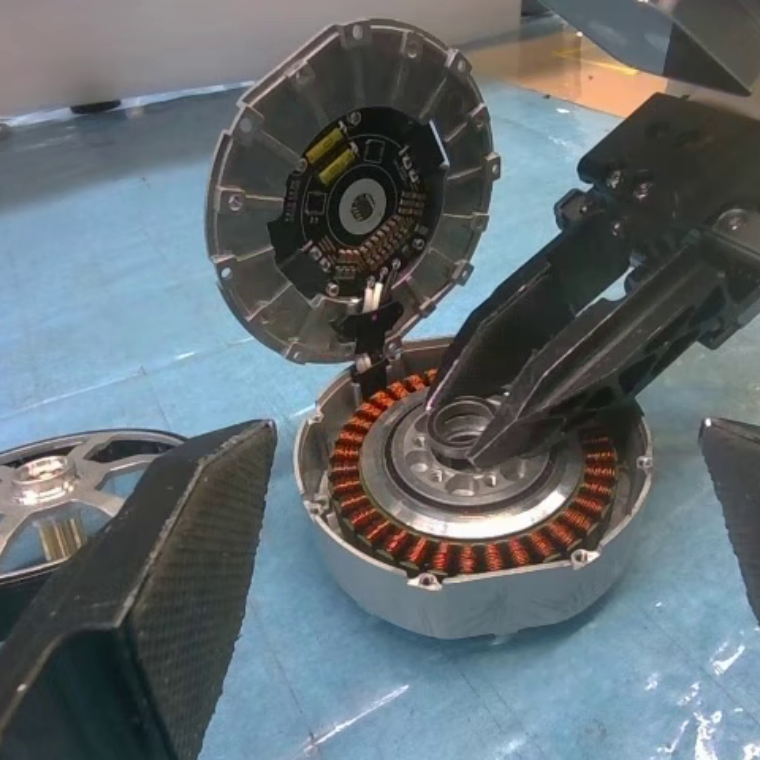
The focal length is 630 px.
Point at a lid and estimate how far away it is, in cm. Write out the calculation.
Pixel: (358, 165)
Edge pixels: (228, 304), (471, 79)
Apparent span = √((471 - 228)² + (304 - 79)²) = 331 px
Physical span ≈ 8.6 cm
Distance from the camera = focal length · physical span / apparent span = 630 · 8.6 / 331 = 16.4 cm
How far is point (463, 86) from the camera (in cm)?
16.1
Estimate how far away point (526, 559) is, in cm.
14.5
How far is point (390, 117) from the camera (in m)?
0.159
